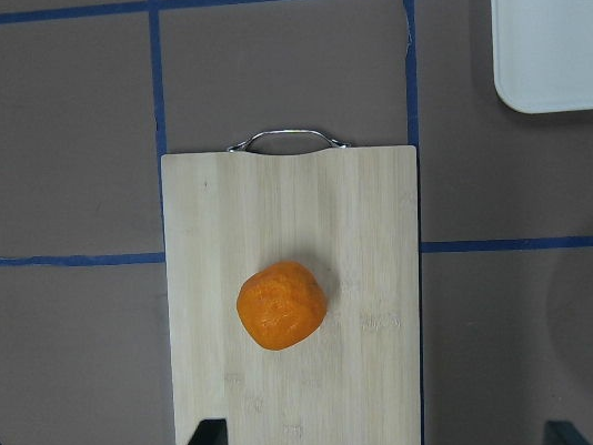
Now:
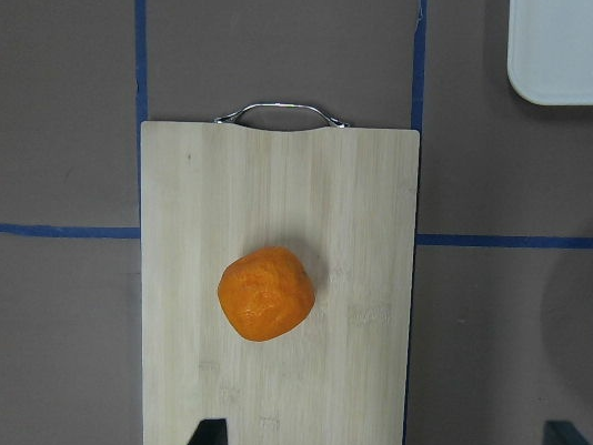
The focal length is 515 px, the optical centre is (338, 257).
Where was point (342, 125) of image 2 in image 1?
[344, 146]
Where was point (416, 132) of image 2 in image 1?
[413, 147]
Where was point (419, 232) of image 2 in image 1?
[423, 240]
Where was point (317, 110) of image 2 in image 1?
[319, 134]
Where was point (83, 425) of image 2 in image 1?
[121, 440]
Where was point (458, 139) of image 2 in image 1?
[453, 151]
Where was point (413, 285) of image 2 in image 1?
[421, 291]
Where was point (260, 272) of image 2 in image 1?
[273, 284]
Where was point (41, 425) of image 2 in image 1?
[82, 442]
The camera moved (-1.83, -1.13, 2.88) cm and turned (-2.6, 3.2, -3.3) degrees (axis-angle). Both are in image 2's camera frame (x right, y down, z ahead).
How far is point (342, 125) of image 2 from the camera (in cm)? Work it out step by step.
Same point in image 1: (344, 146)
Lens distortion: small
With the camera's turn undone = (344, 146) rotated by (2.6, -3.2, 3.3) degrees = (322, 121)
Shift in x = 322 - 342 = -20 px
Pixels from centre = 322 - 338 = -16 px
Depth = (focal length * move right - pixels from centre * move ahead) / shift = (515 * (-1.83) - (-16) * 2.88) / (-20) = (-942.45 - (-46.08)) / (-20) = -896.37 / (-20) = 44.8 cm
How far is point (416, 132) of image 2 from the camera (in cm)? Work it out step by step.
Same point in image 1: (413, 147)
Lens distortion: small
With the camera's turn undone = (413, 147) rotated by (2.6, -3.2, 3.3) degrees = (391, 127)
Shift in x = 391 - 416 = -25 px
Pixels from centre = 391 - 338 = 53 px
Depth = (focal length * move right - pixels from centre * move ahead) / shift = (515 * (-1.83) - 53 * 2.88) / (-25) = (-942.45 - 152.64) / (-25) = -1095.09 / (-25) = 43.8 cm
